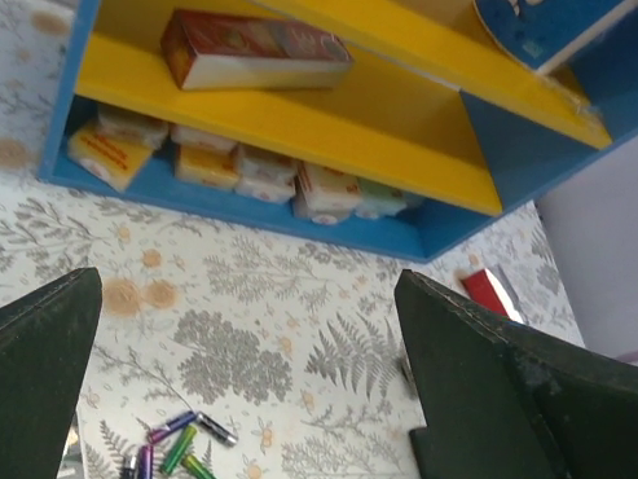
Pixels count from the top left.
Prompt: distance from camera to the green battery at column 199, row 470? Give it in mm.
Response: Roughly 423 mm.

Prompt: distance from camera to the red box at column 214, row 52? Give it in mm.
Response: Roughly 426 mm.

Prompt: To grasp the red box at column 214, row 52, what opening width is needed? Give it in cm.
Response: About 6.7 cm.

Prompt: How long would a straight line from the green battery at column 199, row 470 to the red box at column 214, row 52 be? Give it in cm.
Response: Just about 35.1 cm.

